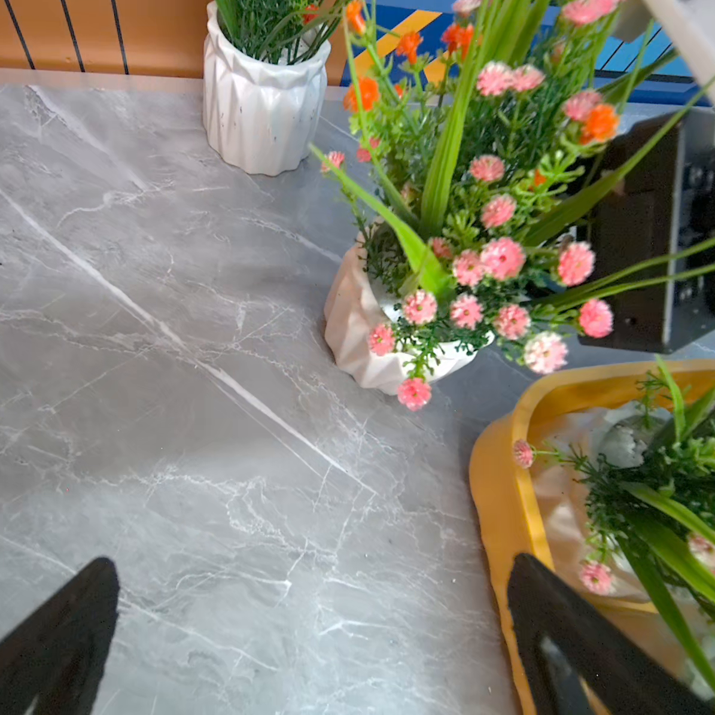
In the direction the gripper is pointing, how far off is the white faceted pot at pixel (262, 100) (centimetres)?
around 24.5 cm
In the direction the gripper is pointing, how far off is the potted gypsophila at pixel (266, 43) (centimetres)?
around 23.3 cm
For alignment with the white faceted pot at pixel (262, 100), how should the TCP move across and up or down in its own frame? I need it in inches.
left: 1.4 in, up: 4.1 in
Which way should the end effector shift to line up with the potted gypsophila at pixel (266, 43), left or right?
left
